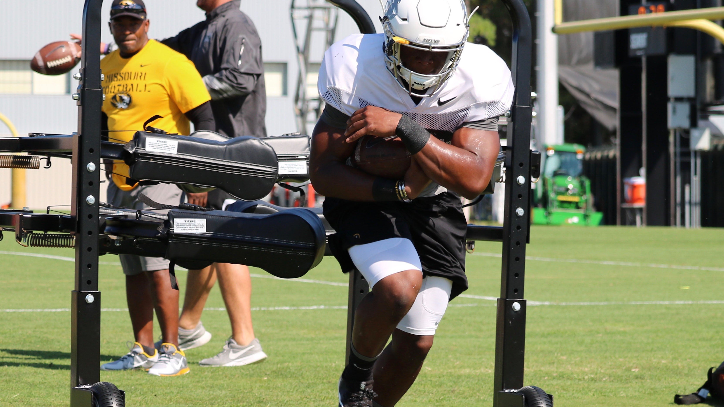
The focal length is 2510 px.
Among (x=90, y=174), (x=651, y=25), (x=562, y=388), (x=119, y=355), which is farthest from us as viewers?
(x=651, y=25)

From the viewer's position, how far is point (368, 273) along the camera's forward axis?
8407 mm

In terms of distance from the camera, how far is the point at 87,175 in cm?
844

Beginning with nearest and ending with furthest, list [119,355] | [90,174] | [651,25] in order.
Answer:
[90,174], [119,355], [651,25]

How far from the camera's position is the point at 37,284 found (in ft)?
80.4

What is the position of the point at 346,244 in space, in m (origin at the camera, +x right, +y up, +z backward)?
(-0.05, -0.14, -8.65)

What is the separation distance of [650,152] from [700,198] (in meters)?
1.61

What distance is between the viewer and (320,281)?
2586cm

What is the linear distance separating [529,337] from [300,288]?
7.42 meters

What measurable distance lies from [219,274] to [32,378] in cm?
175

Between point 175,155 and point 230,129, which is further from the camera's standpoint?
point 230,129

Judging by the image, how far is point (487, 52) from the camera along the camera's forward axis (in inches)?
349

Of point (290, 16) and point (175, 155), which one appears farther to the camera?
point (290, 16)

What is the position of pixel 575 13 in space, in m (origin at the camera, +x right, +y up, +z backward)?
(4.48, 3.99, -52.78)

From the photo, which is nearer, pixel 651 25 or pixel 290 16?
pixel 651 25

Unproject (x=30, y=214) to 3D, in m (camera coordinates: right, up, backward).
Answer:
(-1.19, -0.04, -8.96)

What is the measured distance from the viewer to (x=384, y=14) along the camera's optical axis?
330 inches

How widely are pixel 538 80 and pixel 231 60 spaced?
45387 mm

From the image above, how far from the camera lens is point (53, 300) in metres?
21.7

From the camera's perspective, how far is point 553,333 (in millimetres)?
17320

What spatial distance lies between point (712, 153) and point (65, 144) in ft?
167

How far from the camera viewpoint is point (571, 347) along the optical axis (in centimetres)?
1594

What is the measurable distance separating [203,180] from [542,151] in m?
53.8
